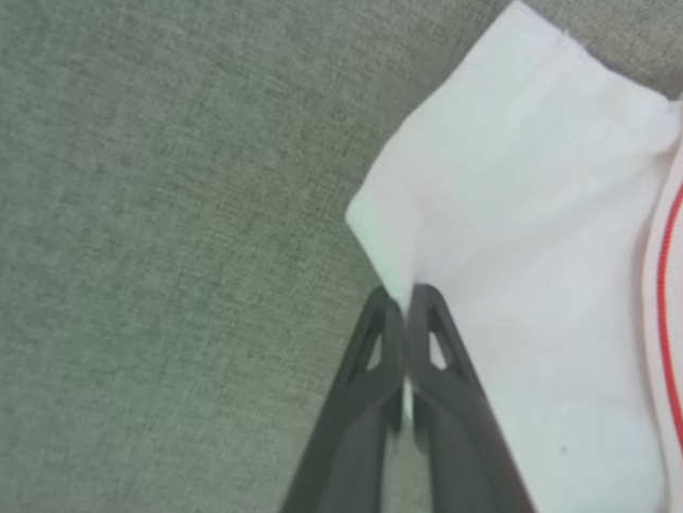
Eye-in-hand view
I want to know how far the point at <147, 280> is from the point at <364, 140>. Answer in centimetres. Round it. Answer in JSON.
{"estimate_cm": 5}
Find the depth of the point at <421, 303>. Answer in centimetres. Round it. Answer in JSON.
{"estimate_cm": 10}
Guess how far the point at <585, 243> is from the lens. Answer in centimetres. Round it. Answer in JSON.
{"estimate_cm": 12}
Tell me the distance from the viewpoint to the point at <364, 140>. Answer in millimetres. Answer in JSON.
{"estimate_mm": 110}
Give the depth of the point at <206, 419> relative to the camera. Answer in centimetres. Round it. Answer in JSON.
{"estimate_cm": 13}
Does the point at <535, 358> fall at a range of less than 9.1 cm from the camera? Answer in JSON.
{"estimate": false}
